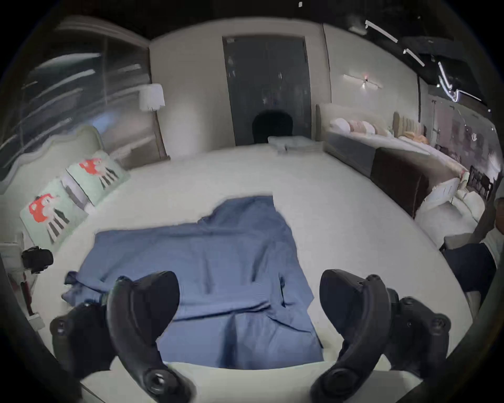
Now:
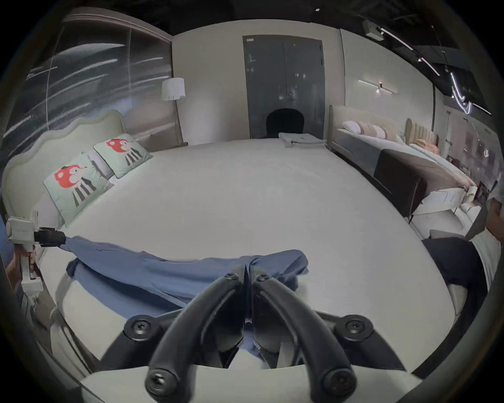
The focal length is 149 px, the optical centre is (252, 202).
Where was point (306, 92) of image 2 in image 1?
[291, 93]
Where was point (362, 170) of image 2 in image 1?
[357, 170]
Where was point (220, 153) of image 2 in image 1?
[203, 168]
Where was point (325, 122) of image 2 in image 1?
[312, 122]
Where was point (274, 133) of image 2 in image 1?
[262, 138]
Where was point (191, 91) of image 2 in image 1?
[172, 99]
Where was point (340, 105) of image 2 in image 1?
[326, 104]
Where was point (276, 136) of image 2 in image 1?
[265, 141]
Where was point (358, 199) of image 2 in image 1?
[381, 220]
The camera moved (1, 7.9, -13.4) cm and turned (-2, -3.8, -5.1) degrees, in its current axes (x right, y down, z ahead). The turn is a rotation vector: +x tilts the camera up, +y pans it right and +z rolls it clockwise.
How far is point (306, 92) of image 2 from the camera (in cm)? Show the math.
In image 1: (291, 93)
Lens distortion: too large to triangulate
Depth ≈ 210.8 cm
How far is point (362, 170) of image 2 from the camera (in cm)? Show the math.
In image 1: (357, 170)
Lens distortion: too large to triangulate
Depth ≈ 159.4 cm
